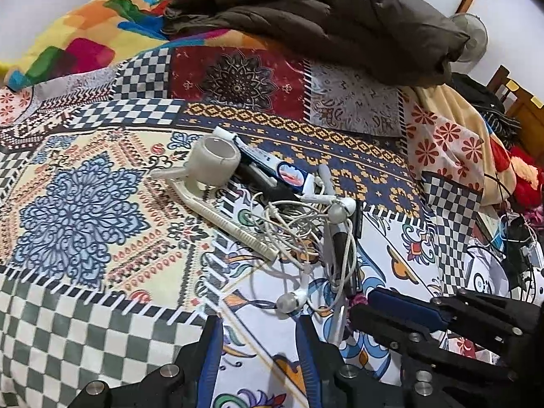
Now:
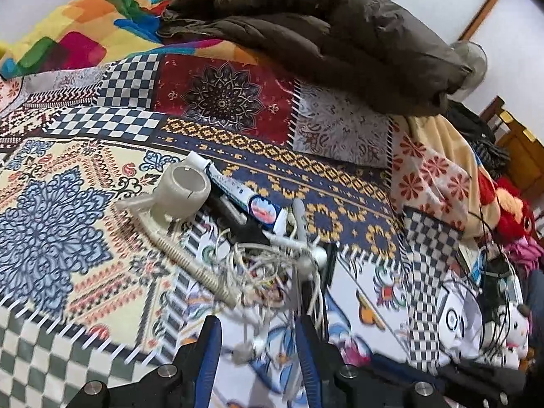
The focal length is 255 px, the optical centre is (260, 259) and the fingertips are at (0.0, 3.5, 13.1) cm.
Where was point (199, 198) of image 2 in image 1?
[231, 163]
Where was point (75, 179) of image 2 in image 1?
[104, 163]
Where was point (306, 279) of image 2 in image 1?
[338, 231]
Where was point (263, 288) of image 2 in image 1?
[298, 244]
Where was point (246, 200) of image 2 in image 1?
[274, 166]
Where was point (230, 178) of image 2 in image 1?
[256, 148]
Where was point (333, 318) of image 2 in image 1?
[368, 271]
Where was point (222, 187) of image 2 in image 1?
[251, 155]
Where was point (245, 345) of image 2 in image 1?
[287, 297]
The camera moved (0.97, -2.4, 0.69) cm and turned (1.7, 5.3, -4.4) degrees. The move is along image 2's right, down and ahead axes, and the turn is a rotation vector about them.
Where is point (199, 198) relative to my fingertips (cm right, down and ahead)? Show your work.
Same point in image 1: (231, 163)
Lens distortion: small
With the camera's turn undone = (231, 163) rotated by (-1.7, -5.3, 4.4) degrees = (214, 167)
Shift in y = 167 - 198 = -31 px
Pixels from centre = 167 - 259 = -92 px
Depth = (focal length * move down - pixels from centre * move ahead) / shift = (255 * (-2.4) - (-92) * 0.69) / (-31) = (-612 - (-63.48)) / (-31) = -548.52 / (-31) = 17.7 cm
Right of the camera ≈ -4.4 cm
Down from the camera ≈ -4.4 cm
Offset = (right, down, depth) - fingertips = (-4.4, -4.4, 17.7) - (0.0, 3.5, 13.1) = (-4.4, -7.9, 4.6) cm
Between the fingers? no
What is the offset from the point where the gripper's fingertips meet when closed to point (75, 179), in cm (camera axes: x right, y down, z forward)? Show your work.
Same point in image 1: (104, 163)
Lens distortion: too large to triangulate
Depth by eye ≈ 17.1 cm
Right of the camera ≈ -16.2 cm
Down from the camera ≈ -6.9 cm
Offset = (right, down, depth) - fingertips = (-16.2, -6.9, 17.1) - (0.0, 3.5, 13.1) = (-16.2, -10.4, 4.0) cm
Between the fingers? no
